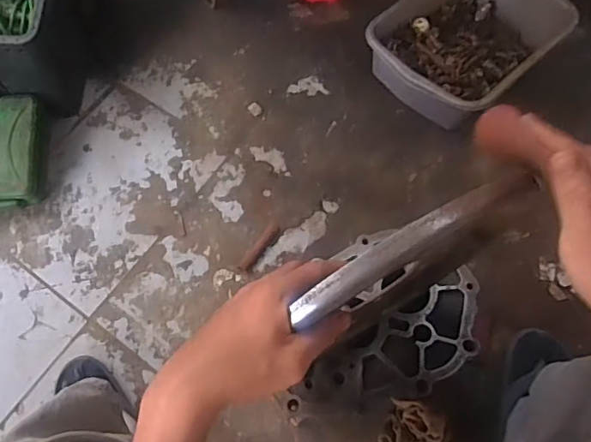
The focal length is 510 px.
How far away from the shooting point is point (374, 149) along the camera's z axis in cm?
102.4

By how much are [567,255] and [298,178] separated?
67.0 cm

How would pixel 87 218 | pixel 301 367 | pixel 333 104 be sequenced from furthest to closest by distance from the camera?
pixel 333 104 → pixel 87 218 → pixel 301 367

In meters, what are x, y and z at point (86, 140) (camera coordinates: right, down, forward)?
(-0.419, -0.159, 0.981)

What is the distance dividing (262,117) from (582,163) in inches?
29.48

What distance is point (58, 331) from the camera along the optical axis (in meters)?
0.84

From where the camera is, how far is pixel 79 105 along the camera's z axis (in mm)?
996

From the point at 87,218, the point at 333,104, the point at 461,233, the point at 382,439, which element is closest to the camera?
the point at 461,233

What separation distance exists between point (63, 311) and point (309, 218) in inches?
18.33

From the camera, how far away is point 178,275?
887 mm

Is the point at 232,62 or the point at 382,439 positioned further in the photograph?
the point at 232,62

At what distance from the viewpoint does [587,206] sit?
327 mm

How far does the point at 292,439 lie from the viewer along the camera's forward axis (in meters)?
0.79

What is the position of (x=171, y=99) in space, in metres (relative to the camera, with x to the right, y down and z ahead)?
(-0.256, -0.248, 1.028)

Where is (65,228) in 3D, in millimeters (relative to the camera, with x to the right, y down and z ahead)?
(-430, 14, 911)

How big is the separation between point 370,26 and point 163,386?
0.84 metres

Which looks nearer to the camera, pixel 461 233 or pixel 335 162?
pixel 461 233

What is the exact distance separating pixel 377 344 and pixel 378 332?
0.046 ft

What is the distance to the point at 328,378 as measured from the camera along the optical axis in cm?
58.5

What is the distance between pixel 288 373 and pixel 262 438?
52.9cm

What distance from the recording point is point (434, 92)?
2.998ft

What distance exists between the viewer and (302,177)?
0.98 m
